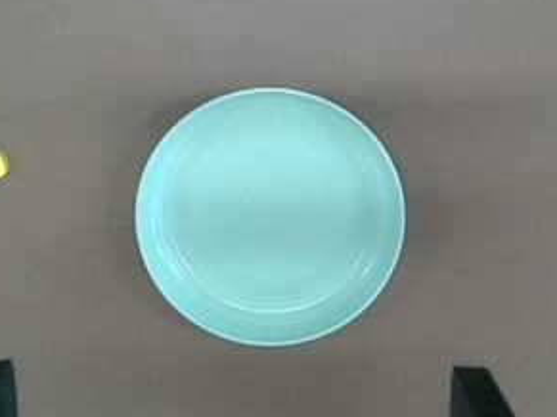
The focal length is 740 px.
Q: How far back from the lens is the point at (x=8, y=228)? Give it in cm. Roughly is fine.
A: It's 58 cm away.
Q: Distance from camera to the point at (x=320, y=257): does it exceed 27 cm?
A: Yes
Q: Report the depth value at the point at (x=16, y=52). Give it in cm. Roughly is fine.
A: Somewhere near 54 cm.
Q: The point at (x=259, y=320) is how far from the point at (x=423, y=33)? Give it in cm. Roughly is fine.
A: That's roughly 25 cm.
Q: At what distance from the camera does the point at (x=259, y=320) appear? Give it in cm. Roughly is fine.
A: Looks like 59 cm.
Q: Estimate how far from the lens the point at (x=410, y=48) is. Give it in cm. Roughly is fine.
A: 54 cm, roughly.
